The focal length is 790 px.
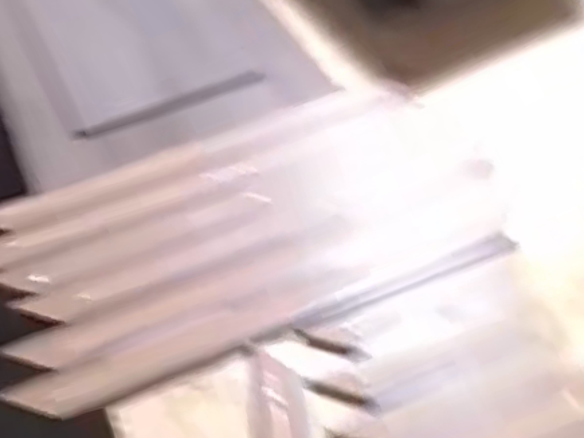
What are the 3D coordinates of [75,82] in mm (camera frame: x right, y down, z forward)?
(-471, -297, 1705)

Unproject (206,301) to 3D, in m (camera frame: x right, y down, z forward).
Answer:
(-0.079, 0.076, 0.730)

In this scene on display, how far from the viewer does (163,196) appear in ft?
2.678

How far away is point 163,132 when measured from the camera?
2.972 ft

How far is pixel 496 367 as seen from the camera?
0.671 metres

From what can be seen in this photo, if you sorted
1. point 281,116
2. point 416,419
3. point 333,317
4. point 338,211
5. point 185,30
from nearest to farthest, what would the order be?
1. point 416,419
2. point 333,317
3. point 338,211
4. point 281,116
5. point 185,30

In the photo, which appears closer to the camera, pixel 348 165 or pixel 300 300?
pixel 300 300

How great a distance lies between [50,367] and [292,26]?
24.35 inches

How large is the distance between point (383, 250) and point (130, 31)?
100.6 cm

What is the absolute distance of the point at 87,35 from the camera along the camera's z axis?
1.577 metres

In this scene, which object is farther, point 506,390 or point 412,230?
point 412,230

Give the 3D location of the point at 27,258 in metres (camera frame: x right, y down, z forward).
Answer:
(-0.258, 0.039, 0.765)

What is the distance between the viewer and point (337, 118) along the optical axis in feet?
2.919

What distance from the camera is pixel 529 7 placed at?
100.0 cm

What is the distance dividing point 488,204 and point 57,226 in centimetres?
43.3

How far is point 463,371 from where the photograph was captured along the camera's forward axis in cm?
66.7

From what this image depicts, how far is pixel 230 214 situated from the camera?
31.33 inches

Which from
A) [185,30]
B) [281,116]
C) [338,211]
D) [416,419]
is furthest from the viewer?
[185,30]

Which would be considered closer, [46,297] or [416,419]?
[416,419]

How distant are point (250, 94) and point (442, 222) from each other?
0.944ft

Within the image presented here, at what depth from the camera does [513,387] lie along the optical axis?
2.157ft

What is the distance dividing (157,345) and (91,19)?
1015mm

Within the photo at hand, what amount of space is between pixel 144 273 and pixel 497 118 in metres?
0.429
